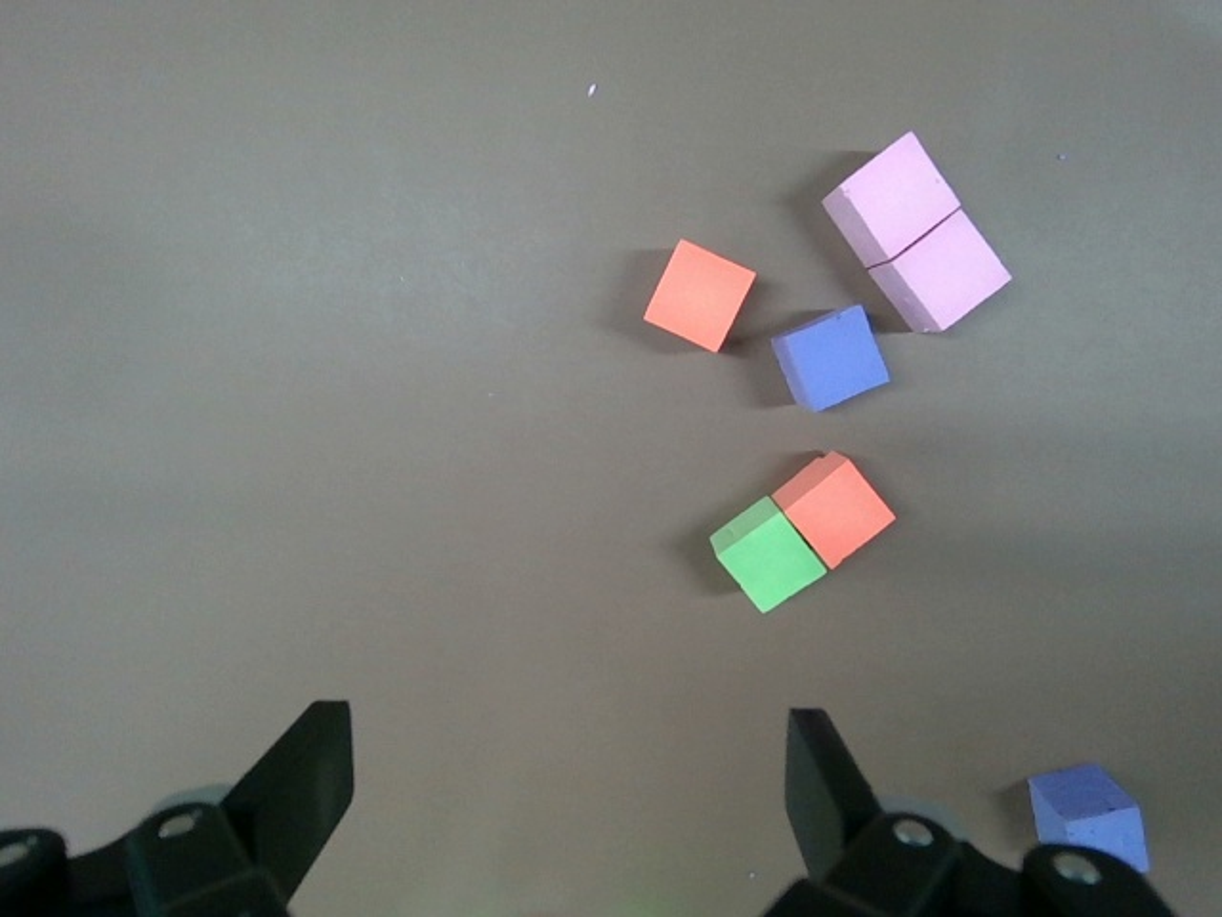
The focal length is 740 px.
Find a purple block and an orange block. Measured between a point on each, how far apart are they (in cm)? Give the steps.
Purple block: pixel (948, 272), depth ≈ 52.1 cm
Orange block: pixel (701, 291), depth ≈ 53.0 cm
Gap in the image plane ≈ 17.4 cm
Depth gap = 53.0 - 52.1 = 0.9 cm
Distance = √(gap in the image plane² + depth gap²) = √(17.4² + 0.9²) = 17.4 cm
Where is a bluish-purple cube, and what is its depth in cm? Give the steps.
Pixel: (1083, 810)
Opposite edges: (1037, 833), (1138, 814)
Span in pixels = √((1138 - 1037)² + (833 - 814)²) = 103 px
True span ≈ 8.4 cm
Depth = focal length × true span / span in pixels = 740 × 8.4 / 103 = 60.3 cm
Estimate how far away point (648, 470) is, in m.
0.614
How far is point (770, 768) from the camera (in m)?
0.657
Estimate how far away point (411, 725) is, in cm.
66.4
